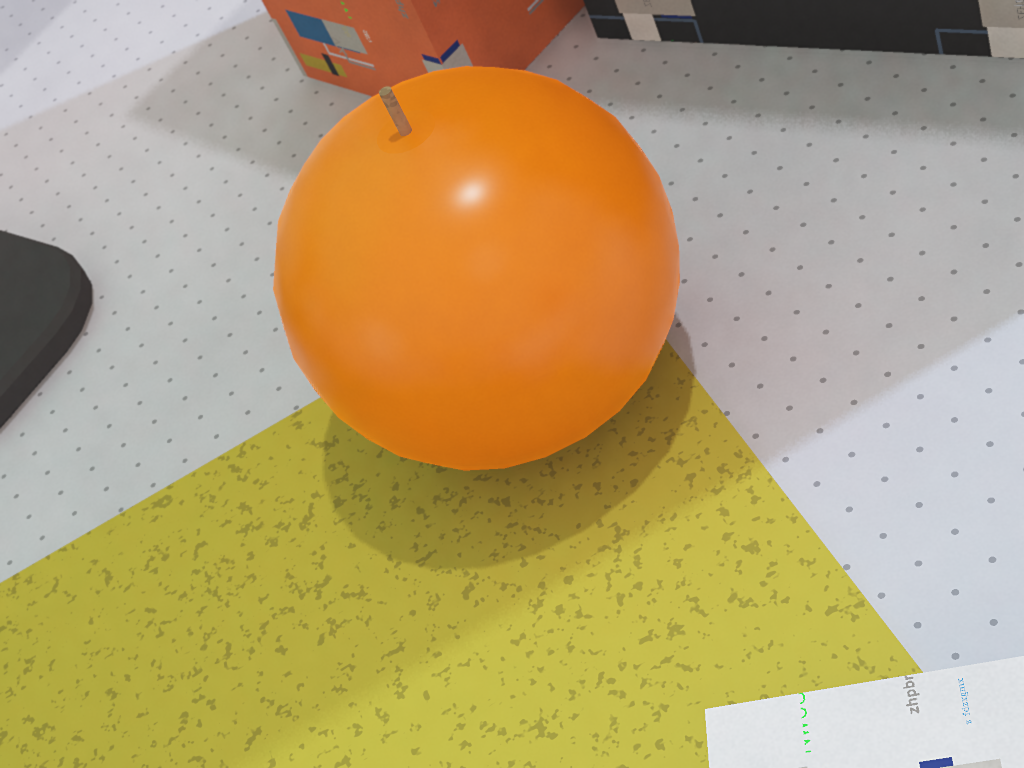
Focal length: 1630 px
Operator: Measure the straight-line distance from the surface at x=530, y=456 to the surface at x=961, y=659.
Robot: around 3.6 inches
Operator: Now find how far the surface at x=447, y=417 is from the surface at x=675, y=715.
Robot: around 2.7 inches
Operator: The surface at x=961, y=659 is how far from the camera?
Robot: around 11.3 inches
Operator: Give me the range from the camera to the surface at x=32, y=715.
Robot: around 13.8 inches
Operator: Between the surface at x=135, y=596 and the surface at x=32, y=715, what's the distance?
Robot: around 1.3 inches
